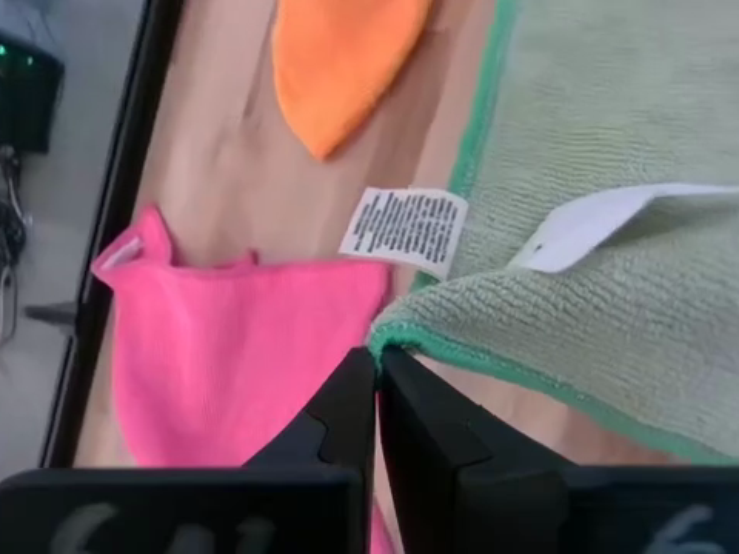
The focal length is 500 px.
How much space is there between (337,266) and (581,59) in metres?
0.14

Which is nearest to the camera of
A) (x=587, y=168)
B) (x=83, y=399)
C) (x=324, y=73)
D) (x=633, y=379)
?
(x=633, y=379)

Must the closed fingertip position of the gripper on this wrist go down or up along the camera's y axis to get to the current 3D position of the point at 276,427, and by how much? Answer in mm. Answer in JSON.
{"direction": "down", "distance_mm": 57}

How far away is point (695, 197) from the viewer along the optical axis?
172mm

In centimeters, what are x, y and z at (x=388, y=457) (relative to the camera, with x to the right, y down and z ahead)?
(0.3, 3.4, 9.3)

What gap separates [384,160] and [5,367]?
282.9 cm

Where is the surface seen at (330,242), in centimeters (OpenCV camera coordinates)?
(-2.1, -1.8, 26.1)

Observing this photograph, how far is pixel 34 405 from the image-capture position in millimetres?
2150

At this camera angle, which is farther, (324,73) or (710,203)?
(324,73)

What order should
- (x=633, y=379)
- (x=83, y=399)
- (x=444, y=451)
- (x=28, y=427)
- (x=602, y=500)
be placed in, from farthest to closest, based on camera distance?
1. (x=28, y=427)
2. (x=83, y=399)
3. (x=633, y=379)
4. (x=444, y=451)
5. (x=602, y=500)

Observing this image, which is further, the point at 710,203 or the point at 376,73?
the point at 376,73

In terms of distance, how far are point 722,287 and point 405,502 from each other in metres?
0.14

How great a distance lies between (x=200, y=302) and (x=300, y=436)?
22.5 cm

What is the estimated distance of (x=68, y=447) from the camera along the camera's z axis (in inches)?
15.02

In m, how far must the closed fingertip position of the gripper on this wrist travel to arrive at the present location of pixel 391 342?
0.01

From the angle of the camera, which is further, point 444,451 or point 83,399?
point 83,399

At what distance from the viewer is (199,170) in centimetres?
32.5

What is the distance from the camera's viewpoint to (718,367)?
16.6 cm

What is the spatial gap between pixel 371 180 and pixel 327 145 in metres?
0.03

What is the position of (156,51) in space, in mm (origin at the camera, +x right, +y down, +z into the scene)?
(-153, -162, 344)

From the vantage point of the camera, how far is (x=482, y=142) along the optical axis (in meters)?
0.21

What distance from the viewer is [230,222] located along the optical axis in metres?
0.30

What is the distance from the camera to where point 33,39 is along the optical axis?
7.396 feet

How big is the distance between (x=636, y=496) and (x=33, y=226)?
109.78 inches

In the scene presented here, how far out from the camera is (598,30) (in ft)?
0.65

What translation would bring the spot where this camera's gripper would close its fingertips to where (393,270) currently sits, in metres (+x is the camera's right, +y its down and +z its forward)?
(0.010, -0.023, 0.130)

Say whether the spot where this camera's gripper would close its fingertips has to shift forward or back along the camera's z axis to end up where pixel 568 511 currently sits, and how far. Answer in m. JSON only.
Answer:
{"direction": "back", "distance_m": 0.073}
